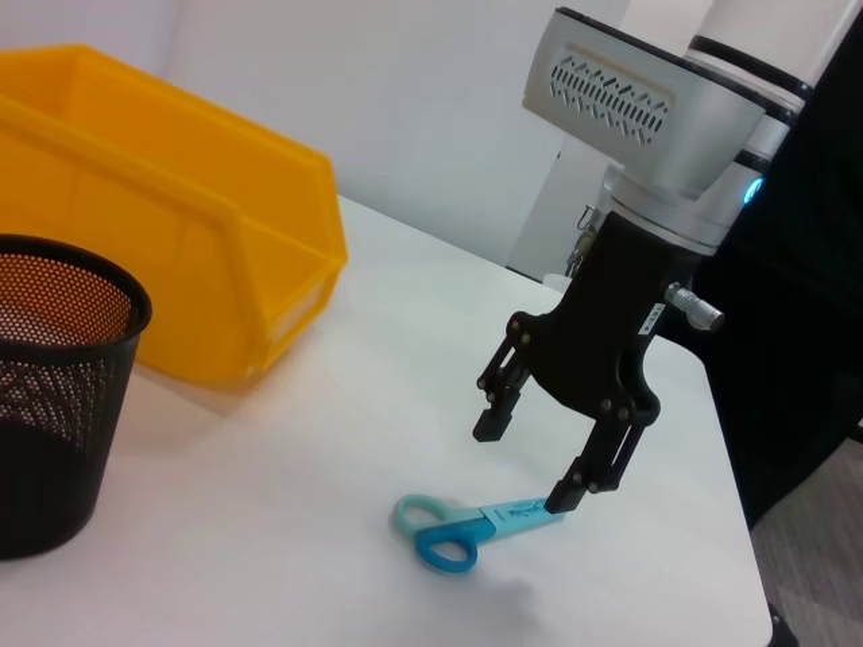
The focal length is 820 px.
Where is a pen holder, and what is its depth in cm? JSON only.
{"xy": [54, 391], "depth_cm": 29.5}
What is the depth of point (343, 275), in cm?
68.0
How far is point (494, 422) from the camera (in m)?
0.442
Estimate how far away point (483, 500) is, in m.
0.480
